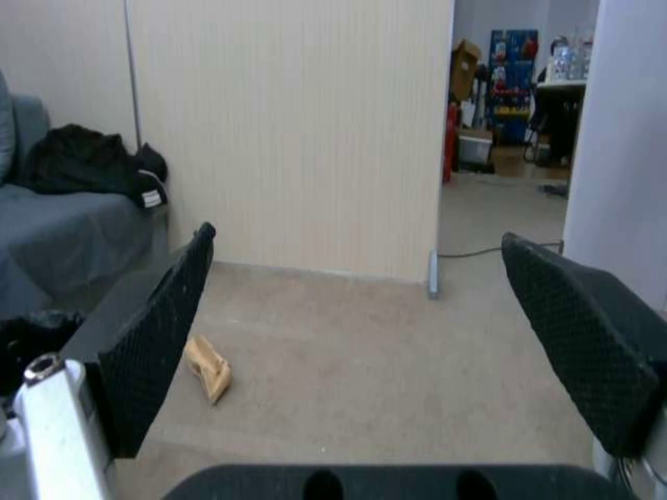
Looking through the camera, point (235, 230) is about 1.51m away.
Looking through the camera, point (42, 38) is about 1.45m away.
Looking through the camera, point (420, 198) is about 1.34m away.
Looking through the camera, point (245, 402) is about 0.83m away.
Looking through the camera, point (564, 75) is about 2.84m away.
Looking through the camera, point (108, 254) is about 1.15m away.
